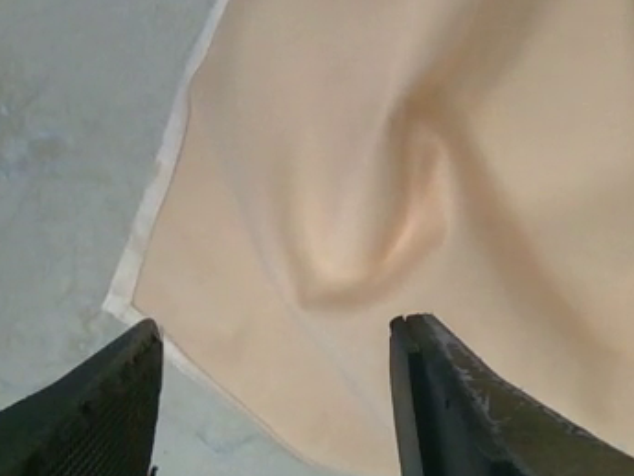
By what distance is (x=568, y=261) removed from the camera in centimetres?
25.6

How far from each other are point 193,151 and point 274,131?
39mm

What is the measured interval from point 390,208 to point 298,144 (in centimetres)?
3.7

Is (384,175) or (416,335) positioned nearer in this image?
(416,335)

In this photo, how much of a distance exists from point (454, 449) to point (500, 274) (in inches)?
6.23

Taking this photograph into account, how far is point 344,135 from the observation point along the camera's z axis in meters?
0.24

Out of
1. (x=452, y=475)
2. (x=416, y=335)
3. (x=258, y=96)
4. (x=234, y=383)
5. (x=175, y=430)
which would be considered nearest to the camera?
(x=452, y=475)

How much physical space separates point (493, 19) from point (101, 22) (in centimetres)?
13.8

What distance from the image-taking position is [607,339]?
262 mm

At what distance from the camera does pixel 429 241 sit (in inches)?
9.96

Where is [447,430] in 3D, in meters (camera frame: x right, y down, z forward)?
(0.018, 0.026, 0.110)

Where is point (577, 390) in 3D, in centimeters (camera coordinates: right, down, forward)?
(8.9, 5.1, 26.9)

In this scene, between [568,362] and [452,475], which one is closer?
[452,475]

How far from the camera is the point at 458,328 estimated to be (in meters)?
0.26

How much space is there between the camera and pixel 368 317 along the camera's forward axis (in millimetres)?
249

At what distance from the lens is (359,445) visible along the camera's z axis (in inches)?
12.35

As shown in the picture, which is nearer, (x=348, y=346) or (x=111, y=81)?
(x=348, y=346)

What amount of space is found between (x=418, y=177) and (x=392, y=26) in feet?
0.16

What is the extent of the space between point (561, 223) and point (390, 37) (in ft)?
0.27

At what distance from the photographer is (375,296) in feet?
0.81

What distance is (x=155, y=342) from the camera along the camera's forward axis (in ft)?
0.44

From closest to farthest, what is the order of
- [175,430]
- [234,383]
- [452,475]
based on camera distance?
[452,475] → [234,383] → [175,430]

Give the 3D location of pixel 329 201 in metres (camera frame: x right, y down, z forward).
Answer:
(0.004, -0.012, 0.247)
